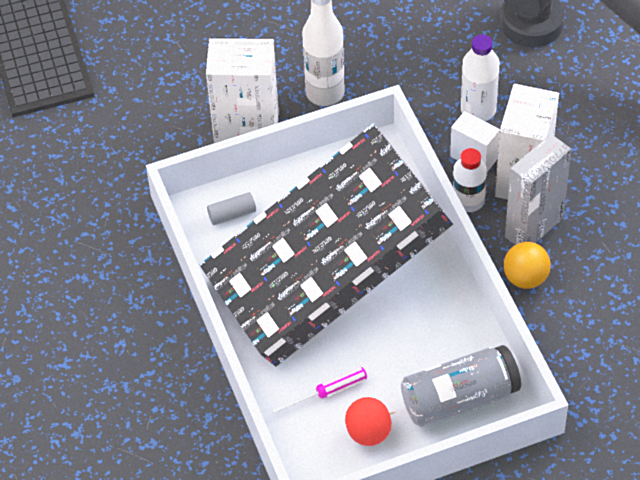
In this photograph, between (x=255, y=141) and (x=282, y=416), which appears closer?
(x=282, y=416)

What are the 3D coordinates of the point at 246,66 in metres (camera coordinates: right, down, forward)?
(-0.107, -0.253, 2.975)

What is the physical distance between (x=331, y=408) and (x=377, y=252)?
0.226 metres

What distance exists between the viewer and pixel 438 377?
277.2cm

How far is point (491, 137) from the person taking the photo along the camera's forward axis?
9.878ft

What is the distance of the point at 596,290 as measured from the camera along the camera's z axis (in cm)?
293.7

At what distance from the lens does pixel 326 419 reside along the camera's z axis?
2824 mm

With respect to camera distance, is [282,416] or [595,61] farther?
[595,61]

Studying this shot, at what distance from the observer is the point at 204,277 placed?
2966mm

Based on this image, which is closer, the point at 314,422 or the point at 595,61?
the point at 314,422

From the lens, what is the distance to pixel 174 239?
2.951 meters

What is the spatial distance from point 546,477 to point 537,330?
23.6 cm

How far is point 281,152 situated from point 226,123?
93 millimetres

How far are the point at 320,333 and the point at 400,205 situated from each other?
225 millimetres

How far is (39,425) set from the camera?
283.5cm

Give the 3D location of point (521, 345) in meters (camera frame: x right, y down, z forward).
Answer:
(0.279, 0.146, 2.826)

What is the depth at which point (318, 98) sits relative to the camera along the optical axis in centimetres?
313.5
